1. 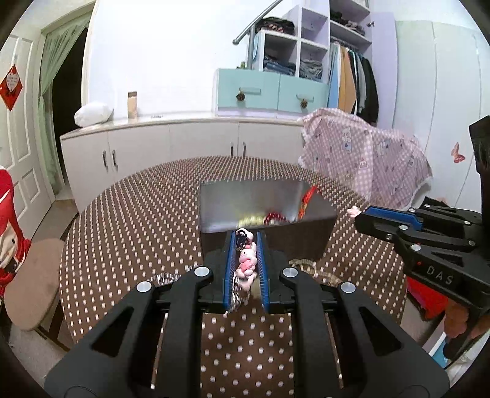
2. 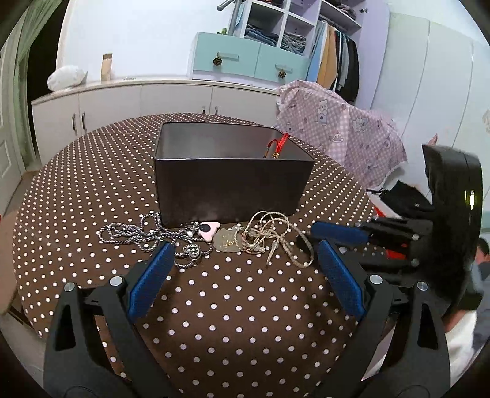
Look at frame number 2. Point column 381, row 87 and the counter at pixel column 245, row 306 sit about 1604 mm from each other.
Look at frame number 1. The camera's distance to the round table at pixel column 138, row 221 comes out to 247 mm.
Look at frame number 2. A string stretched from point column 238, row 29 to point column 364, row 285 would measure 1222 mm.
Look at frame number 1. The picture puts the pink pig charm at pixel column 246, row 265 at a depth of 113 mm.
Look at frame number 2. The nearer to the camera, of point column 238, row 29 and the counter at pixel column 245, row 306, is the counter at pixel column 245, row 306.
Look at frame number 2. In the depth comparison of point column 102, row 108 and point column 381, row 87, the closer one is point column 102, row 108.
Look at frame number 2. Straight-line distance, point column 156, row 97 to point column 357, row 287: 1005 mm.
